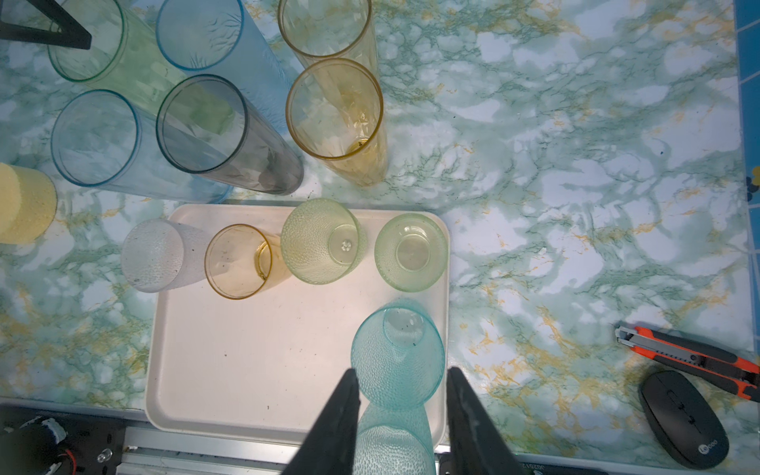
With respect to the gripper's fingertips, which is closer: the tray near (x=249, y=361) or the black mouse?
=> tray
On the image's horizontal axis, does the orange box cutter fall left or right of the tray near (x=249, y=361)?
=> right
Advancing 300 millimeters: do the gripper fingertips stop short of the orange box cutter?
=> No.
